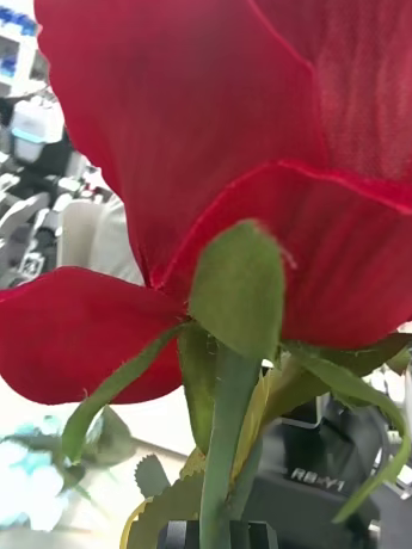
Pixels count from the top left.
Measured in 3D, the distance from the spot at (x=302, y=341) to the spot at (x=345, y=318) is 0.5 inches.
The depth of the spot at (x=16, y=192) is 93.5 inches.
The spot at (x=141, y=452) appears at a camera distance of 28.9 inches.
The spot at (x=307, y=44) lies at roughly 3.2 inches from the camera.
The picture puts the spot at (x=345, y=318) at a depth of 3.7 inches.
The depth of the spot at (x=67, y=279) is 4.7 inches.
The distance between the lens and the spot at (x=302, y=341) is 3.9 inches.
